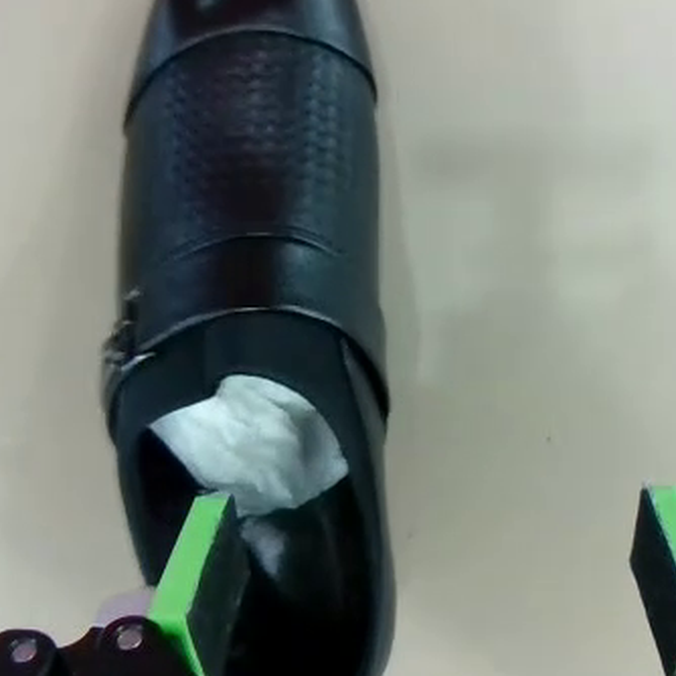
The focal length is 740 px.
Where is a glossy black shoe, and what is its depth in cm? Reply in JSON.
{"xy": [251, 171], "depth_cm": 18.6}
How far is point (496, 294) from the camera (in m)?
0.260
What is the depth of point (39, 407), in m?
0.250
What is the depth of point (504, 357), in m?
0.261
